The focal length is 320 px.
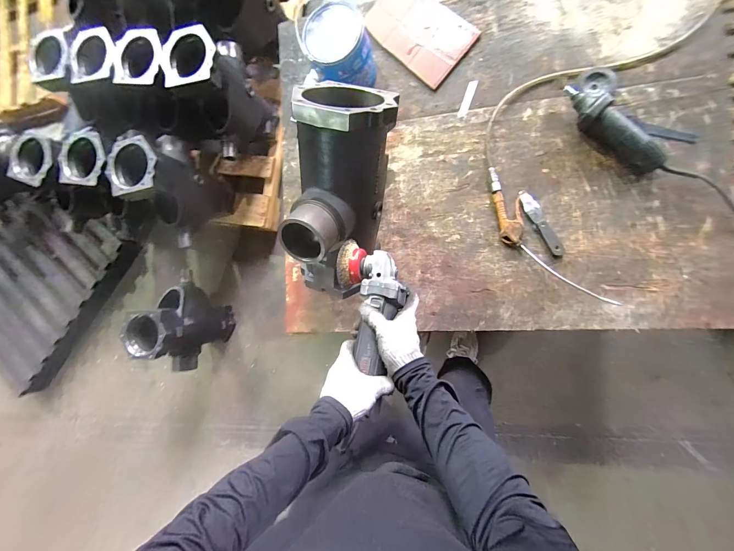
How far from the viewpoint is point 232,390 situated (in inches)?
61.88

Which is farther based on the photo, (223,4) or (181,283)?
(181,283)

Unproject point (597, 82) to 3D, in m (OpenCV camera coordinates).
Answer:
(0.579, -0.485, 0.808)

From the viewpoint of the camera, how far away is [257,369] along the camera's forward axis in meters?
1.569

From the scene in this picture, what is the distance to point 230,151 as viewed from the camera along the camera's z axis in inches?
46.96

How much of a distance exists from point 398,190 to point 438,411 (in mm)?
619

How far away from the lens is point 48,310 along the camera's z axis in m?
1.702

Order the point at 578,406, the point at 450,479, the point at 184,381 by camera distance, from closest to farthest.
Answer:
the point at 450,479
the point at 578,406
the point at 184,381

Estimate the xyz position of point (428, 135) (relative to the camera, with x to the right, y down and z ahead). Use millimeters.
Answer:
(168, -381, 875)

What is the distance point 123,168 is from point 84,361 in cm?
128.5

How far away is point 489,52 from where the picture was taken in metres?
0.851

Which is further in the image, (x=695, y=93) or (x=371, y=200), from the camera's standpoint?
(x=695, y=93)

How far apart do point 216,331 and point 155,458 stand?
924 mm

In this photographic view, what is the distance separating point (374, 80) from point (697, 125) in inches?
31.73

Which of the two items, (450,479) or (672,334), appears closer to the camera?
(450,479)

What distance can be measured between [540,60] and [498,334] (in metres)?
0.881

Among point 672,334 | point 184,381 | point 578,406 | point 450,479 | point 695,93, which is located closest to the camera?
point 450,479

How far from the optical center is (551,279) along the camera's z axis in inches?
31.68

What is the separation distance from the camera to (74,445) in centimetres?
185.9

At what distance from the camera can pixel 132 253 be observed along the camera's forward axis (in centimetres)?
165.7

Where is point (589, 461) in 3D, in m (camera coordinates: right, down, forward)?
(0.808, 0.674, 1.167)

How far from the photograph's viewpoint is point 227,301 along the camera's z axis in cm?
159.5

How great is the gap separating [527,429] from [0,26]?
3250mm
